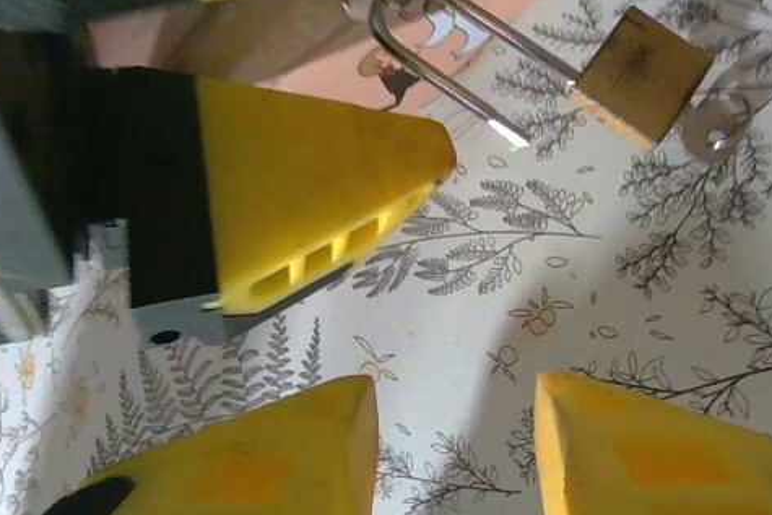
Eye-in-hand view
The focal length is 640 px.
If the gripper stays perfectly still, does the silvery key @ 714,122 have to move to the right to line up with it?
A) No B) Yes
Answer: A) No
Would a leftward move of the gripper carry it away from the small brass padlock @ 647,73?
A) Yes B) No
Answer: A) Yes
